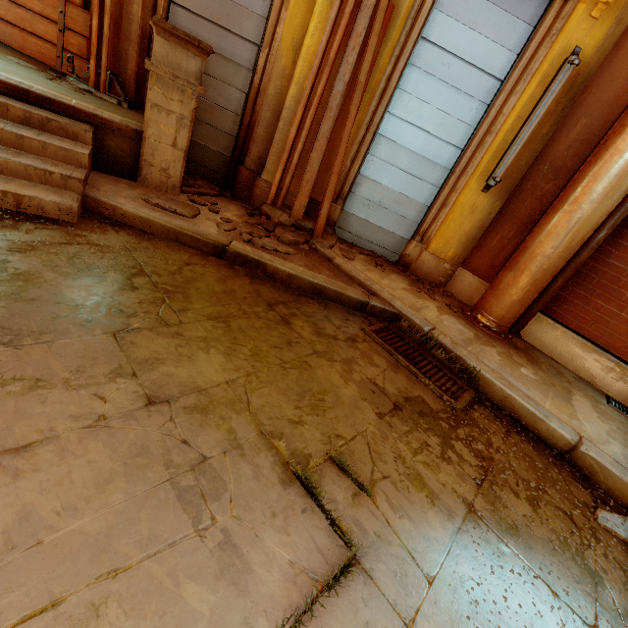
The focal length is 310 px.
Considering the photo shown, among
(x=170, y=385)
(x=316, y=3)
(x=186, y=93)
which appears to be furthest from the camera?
(x=316, y=3)

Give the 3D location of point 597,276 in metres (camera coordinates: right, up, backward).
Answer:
(3.50, 0.47, -3.88)

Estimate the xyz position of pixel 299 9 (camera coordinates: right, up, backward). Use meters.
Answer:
(-0.16, 3.51, -3.62)

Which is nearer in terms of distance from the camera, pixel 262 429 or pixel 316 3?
pixel 262 429

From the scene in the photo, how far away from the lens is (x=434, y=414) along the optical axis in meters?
2.45

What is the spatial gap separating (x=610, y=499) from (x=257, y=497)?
286 centimetres

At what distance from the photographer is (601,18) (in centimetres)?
344

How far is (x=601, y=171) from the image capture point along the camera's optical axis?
3.23 metres

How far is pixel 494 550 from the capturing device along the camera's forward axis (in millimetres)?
1662

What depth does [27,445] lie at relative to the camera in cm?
121

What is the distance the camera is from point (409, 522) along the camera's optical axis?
1601 mm

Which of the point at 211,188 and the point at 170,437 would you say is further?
the point at 211,188

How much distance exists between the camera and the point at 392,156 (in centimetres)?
446

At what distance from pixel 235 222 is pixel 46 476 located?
3.18m

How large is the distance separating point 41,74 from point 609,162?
20.6 ft

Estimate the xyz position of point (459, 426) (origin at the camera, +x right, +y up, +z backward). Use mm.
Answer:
(1140, -879, -2457)

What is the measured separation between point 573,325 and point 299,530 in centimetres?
445

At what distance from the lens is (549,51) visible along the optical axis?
3.65 metres

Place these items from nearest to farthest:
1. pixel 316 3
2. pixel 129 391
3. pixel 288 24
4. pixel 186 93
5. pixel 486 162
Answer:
pixel 129 391, pixel 186 93, pixel 316 3, pixel 288 24, pixel 486 162

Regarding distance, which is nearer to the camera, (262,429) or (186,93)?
(262,429)

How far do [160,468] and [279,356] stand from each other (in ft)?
3.52

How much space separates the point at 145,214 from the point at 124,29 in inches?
110

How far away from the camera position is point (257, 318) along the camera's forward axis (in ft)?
8.39
